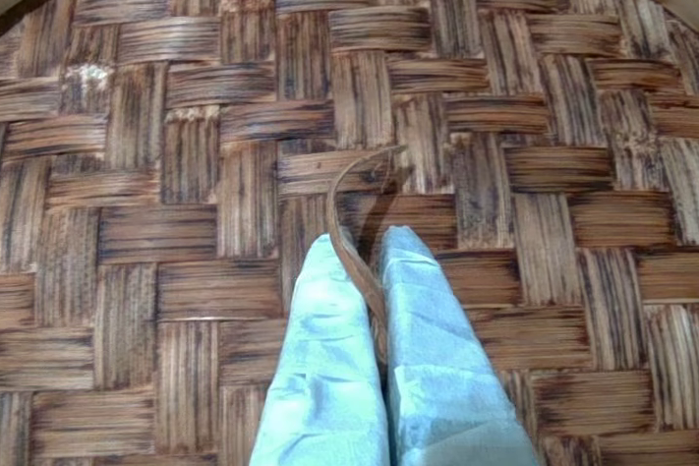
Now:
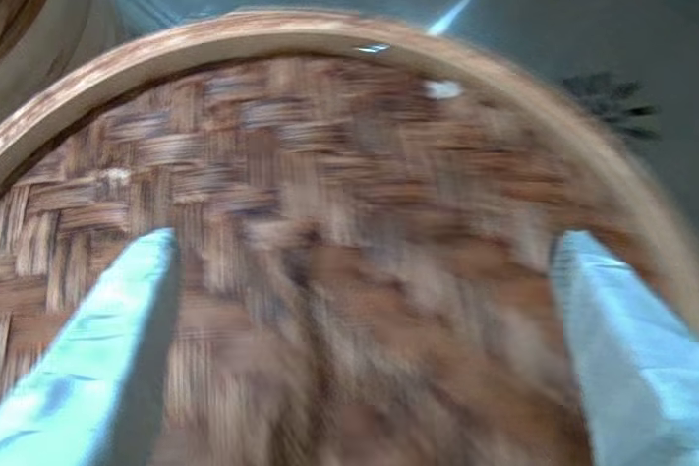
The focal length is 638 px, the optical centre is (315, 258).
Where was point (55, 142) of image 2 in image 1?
[5, 22]
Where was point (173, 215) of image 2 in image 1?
[169, 137]
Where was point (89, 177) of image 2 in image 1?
[52, 76]
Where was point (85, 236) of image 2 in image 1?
[42, 163]
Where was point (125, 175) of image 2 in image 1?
[102, 75]
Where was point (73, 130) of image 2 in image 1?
[30, 5]
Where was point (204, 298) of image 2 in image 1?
[211, 265]
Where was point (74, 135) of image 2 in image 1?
[32, 12]
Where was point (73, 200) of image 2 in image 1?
[27, 108]
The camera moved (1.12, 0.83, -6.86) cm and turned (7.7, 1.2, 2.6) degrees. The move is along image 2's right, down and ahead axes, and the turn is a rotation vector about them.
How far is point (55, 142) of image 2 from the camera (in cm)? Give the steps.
Match in image 1: (5, 22)
Lens distortion: small
Without the rotation = (5, 22) rotated by (-7.7, -1.2, -2.6) degrees = (-8, 127)
Disparity in x = -8 - 55 = -63 px
Pixels from centre = -8 - 315 = -323 px
Depth = (focal length * move right - pixels from centre * move ahead) / disparity = (638 * 1.12 - (-323) * (-6.86)) / (-63) = (714.56 - 2215.78) / (-63) = -1501.22 / (-63) = 23.8 cm
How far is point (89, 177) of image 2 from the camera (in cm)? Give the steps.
Match in image 1: (52, 76)
Lens distortion: small
Without the rotation = (52, 76) rotated by (-7.7, -1.2, -2.6) degrees = (38, 177)
Disparity in x = 38 - 89 = -51 px
Pixels from centre = 38 - 315 = -277 px
Depth = (focal length * move right - pixels from centre * move ahead) / disparity = (638 * 1.12 - (-277) * (-6.86)) / (-51) = (714.56 - 1900.22) / (-51) = -1185.66 / (-51) = 23.2 cm
